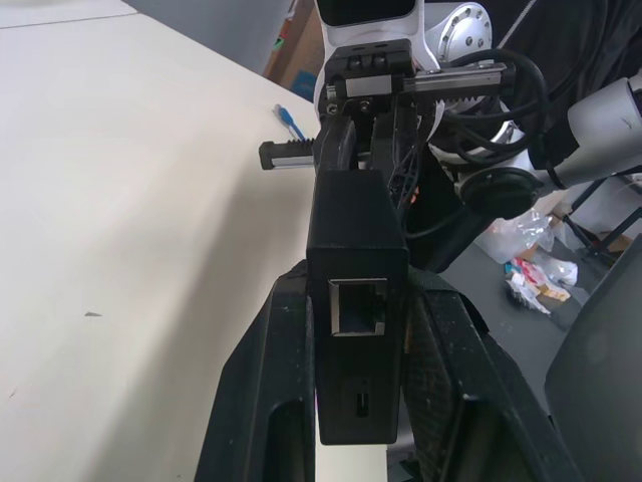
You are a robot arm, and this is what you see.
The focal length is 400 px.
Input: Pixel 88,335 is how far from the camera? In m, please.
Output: Close to 0.181 metres.
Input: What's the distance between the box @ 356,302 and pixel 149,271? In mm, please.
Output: Just about 180 millimetres.
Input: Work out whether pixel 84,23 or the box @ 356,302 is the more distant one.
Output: Looks like pixel 84,23.
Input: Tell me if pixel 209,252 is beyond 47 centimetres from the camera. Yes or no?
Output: No
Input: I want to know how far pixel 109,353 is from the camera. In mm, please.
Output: Close to 179 millimetres.
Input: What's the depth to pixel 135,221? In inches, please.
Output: Looks like 9.8 inches.
